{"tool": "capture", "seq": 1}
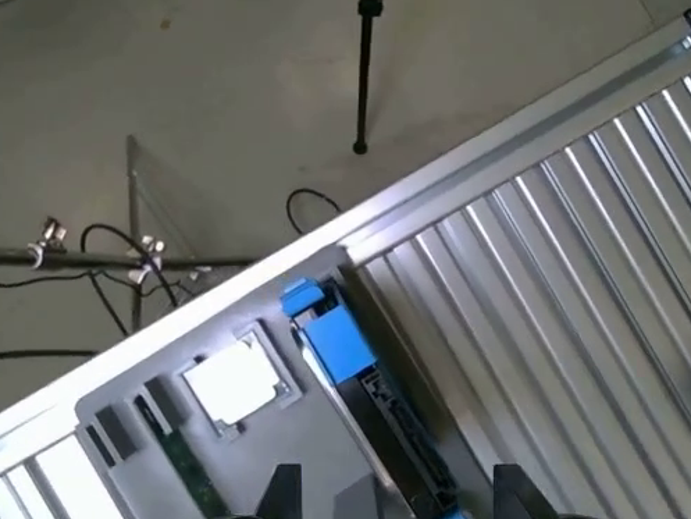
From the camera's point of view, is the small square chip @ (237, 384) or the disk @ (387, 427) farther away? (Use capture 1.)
small square chip
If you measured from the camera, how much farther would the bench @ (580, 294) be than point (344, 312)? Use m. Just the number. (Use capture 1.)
0.159
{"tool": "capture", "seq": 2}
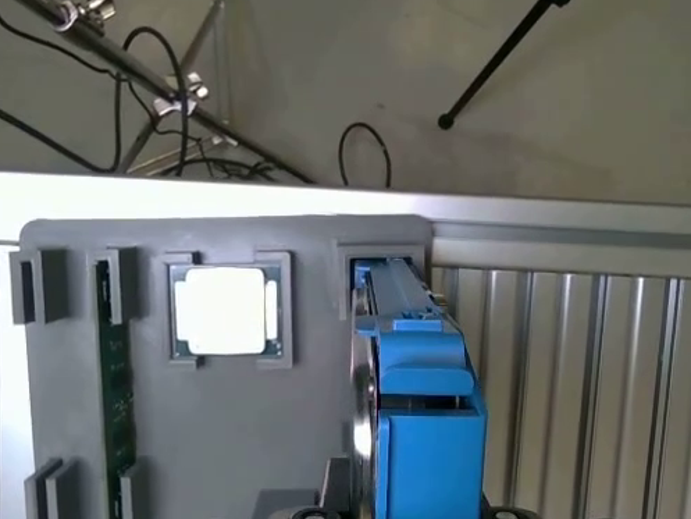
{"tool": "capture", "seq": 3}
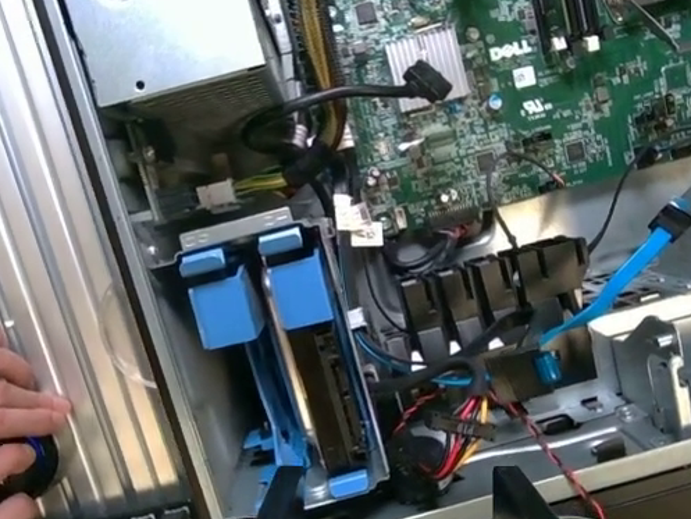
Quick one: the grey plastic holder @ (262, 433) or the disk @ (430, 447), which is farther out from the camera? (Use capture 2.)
grey plastic holder
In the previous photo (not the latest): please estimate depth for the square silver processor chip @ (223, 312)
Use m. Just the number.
0.265
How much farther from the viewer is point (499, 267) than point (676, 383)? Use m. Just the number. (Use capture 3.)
0.066
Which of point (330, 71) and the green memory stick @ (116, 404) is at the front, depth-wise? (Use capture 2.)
green memory stick @ (116, 404)
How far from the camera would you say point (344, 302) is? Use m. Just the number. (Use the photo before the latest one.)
0.271
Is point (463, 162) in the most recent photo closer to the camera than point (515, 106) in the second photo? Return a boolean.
true
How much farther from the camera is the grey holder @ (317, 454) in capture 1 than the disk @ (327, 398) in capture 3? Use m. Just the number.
0.128
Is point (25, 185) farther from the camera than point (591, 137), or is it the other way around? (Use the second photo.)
point (591, 137)
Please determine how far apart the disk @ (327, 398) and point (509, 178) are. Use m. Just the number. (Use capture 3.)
0.202
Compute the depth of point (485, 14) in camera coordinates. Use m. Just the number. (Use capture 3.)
0.342
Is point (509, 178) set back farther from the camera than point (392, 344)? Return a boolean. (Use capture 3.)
true
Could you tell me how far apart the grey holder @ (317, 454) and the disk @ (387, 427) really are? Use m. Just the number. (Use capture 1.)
0.162
